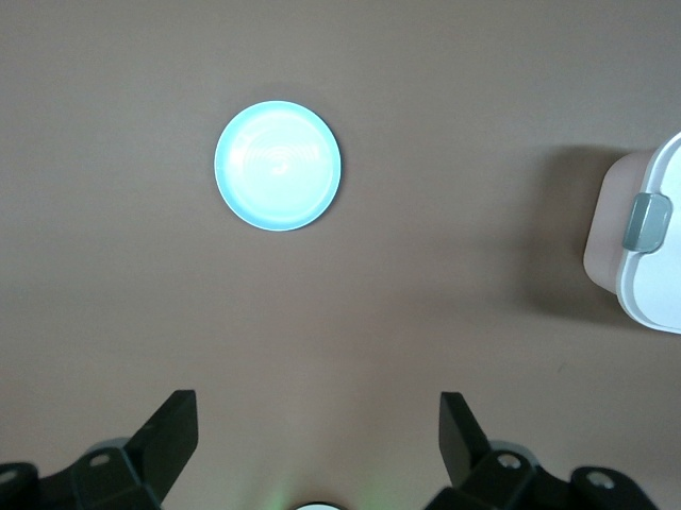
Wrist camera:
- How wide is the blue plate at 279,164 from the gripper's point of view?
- Somewhere near 185 mm.
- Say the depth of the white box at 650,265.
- 459 mm from the camera.
